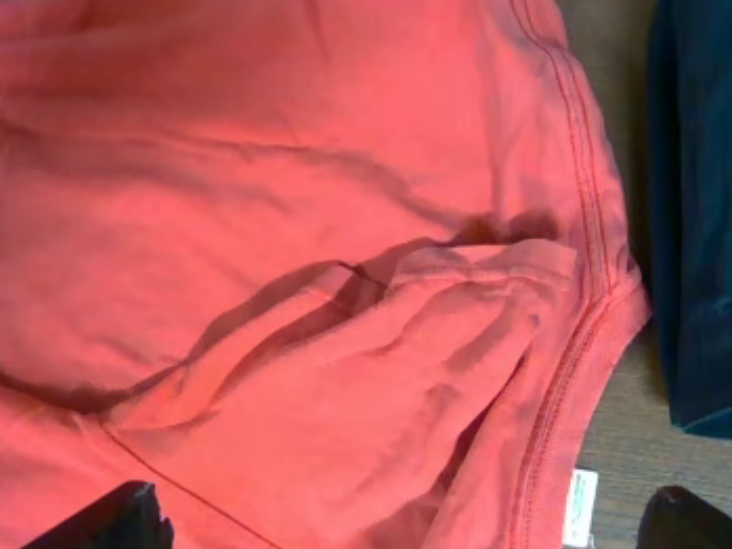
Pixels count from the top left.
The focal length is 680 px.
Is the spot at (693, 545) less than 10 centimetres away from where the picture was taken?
yes
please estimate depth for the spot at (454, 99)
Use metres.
The depth is 0.323 metres.
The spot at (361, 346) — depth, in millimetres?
About 316 millimetres from the camera.
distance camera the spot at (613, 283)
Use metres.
Roughly 0.297 metres from the viewpoint.
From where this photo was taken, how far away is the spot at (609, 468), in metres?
Around 0.292 metres.
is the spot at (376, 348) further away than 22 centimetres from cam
yes
